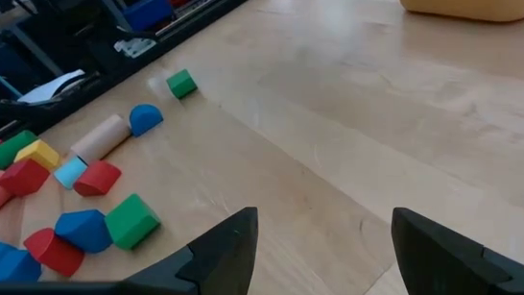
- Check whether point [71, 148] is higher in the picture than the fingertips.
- Yes.
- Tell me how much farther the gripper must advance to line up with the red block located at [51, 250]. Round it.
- 9 cm.
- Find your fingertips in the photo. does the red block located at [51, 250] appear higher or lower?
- Lower.
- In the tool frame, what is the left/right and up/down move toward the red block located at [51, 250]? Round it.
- Left by 19 cm, down by 8 cm.
